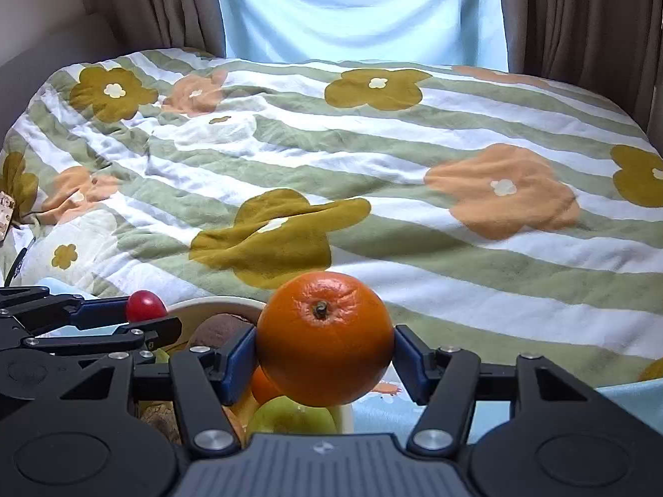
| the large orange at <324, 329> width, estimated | 47 mm |
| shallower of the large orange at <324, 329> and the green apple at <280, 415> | the large orange |
